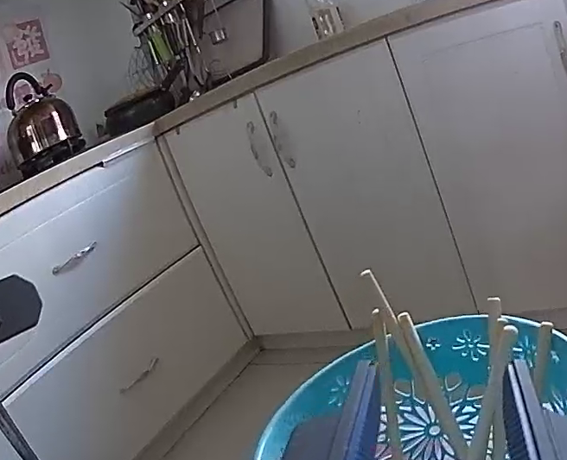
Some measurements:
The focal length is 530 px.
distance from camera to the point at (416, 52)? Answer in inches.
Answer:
39.4 inches
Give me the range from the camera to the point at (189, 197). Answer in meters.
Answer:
1.559 meters
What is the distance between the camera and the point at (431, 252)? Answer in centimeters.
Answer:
117.9 centimeters
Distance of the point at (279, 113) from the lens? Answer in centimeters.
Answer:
125.2 centimeters
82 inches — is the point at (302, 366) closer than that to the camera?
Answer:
yep
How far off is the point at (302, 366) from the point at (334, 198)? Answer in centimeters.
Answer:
52.0 centimeters
